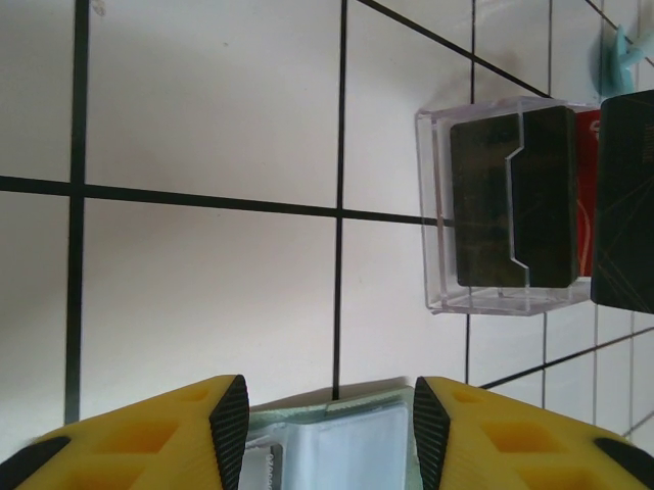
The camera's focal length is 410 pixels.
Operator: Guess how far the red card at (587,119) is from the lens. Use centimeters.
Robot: 20.5cm
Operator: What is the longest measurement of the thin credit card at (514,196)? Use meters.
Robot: 0.084m
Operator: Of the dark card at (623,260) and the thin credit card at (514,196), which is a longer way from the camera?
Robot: the thin credit card
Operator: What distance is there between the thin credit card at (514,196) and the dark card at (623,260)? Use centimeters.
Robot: 5.5cm
